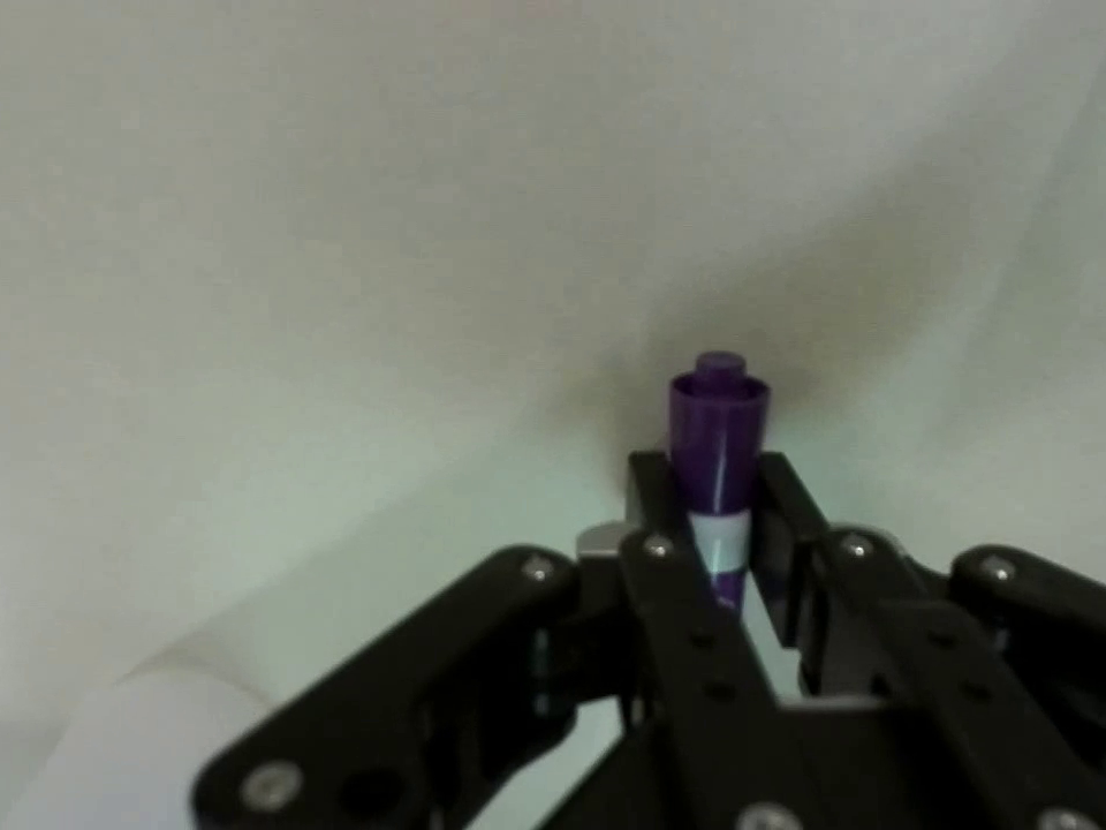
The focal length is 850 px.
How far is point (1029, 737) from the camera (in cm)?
8.0
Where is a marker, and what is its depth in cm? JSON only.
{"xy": [716, 395], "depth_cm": 15.6}
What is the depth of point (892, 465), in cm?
18.7
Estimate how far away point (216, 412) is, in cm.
17.4
